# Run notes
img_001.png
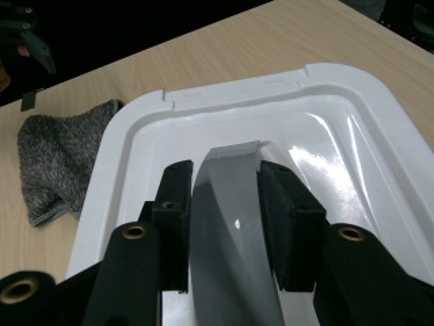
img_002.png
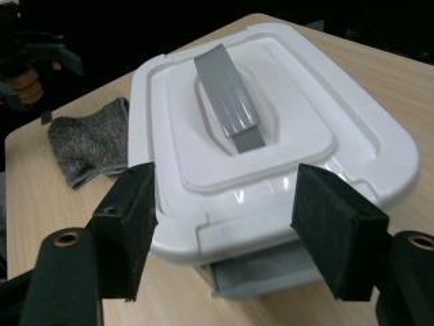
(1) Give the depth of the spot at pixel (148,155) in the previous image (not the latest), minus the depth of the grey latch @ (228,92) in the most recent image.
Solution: -3.1 cm
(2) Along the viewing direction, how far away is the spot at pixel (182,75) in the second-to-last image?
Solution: ~42.5 cm
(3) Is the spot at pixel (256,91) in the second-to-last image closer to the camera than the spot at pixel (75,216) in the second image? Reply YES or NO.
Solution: YES
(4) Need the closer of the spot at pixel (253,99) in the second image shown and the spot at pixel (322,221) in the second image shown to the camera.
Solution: The spot at pixel (322,221) in the second image shown
